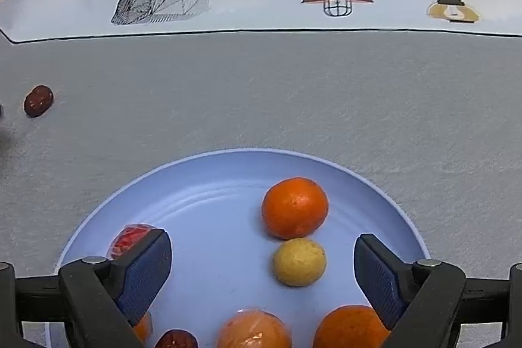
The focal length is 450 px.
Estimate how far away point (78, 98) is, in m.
0.403
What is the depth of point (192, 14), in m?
0.515
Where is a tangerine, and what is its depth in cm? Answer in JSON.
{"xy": [296, 203], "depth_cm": 24.4}
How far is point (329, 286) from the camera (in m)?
0.231
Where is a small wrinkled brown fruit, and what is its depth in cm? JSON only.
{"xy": [177, 345], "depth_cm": 19.3}
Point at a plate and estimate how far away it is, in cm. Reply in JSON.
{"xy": [207, 198], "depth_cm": 28.4}
